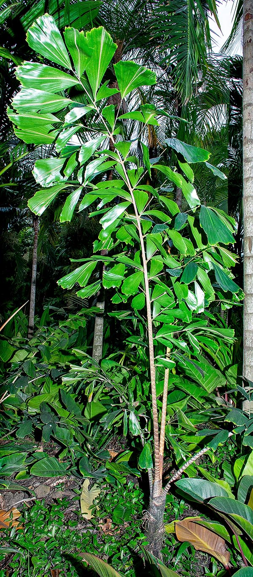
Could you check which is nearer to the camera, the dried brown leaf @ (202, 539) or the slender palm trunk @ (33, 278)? dried brown leaf
